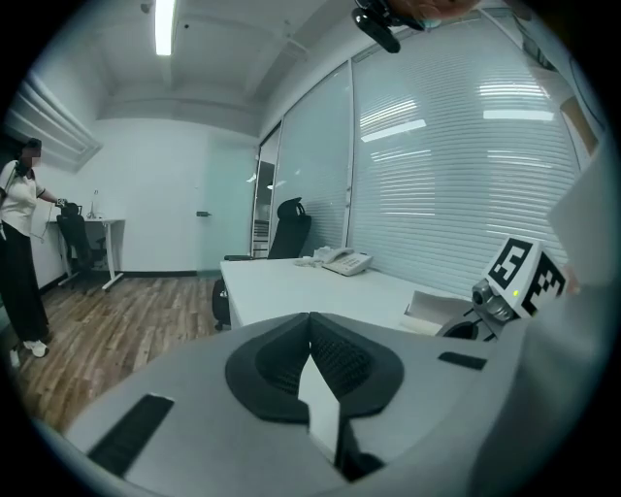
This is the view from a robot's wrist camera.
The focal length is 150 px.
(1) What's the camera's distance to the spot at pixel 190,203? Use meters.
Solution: 1.864 meters
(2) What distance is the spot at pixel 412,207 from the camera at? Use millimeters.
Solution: 561 millimeters
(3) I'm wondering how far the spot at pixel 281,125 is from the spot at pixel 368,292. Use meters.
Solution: 2.171 meters
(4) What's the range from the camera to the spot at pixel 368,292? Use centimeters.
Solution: 41.5 centimeters
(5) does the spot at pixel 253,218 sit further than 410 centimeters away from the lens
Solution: no
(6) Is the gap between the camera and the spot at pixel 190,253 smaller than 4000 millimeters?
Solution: yes
